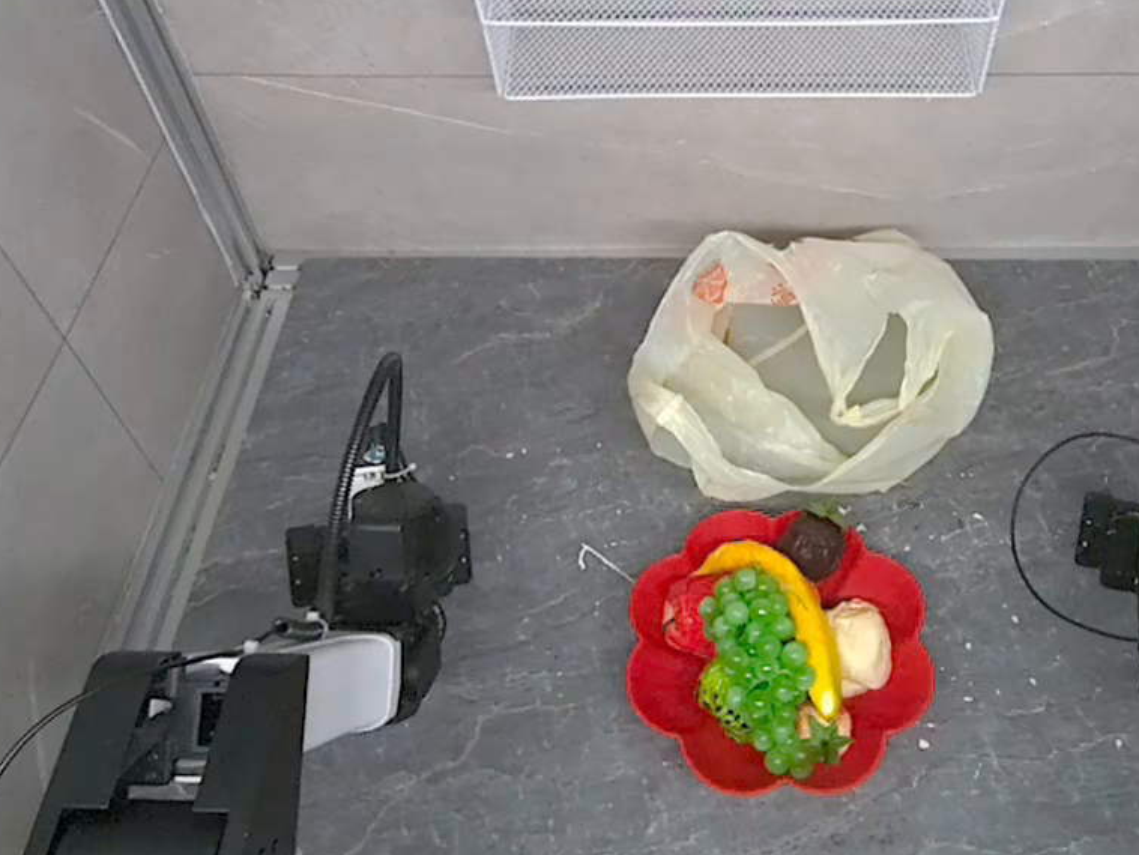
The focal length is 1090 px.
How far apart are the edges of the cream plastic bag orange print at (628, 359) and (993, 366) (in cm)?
33.4
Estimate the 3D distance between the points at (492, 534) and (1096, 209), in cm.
73.4
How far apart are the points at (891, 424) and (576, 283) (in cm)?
41.6
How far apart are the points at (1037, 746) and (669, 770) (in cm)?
29.8
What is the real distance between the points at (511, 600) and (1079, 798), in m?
0.500
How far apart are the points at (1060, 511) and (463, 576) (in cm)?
54.4
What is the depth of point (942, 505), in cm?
102.5
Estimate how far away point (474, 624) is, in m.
0.964
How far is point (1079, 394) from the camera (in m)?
1.114
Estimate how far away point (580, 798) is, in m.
0.858
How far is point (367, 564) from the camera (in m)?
0.735
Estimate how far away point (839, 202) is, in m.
1.209
